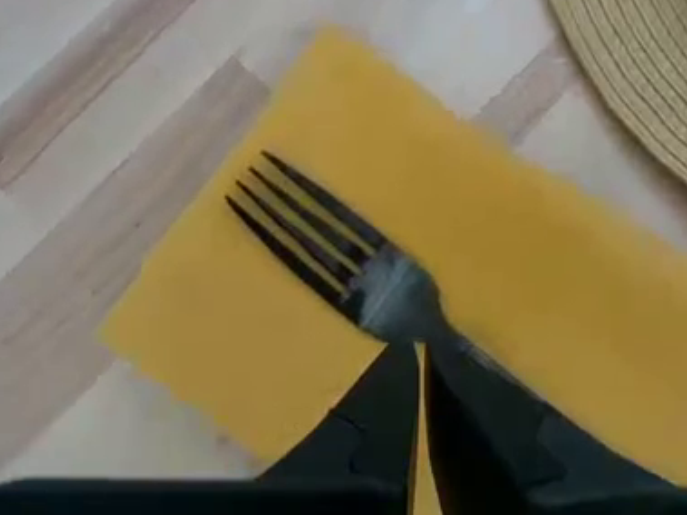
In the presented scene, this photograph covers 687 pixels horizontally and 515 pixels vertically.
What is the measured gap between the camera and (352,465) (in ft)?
0.199

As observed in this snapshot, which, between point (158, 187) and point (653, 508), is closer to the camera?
point (653, 508)

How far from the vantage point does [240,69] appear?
186mm

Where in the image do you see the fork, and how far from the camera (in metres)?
[345, 252], 0.172 metres

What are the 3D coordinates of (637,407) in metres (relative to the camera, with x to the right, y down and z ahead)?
(0.085, 0.043, 0.166)

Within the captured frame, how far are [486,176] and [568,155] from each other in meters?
0.028

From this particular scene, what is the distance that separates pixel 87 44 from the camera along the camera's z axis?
188mm

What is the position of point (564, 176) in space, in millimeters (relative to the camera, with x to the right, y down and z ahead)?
(68, -25, 180)

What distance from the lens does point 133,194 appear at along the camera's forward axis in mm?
180

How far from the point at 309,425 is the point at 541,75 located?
0.129 meters

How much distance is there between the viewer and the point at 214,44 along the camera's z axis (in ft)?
0.616

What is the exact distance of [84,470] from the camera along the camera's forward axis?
16.7 centimetres

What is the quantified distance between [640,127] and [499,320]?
0.075 meters

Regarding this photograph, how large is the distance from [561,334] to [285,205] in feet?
0.292

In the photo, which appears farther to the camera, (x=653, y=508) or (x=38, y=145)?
(x=38, y=145)

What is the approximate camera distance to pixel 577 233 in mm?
173

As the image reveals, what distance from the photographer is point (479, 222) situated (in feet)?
0.572
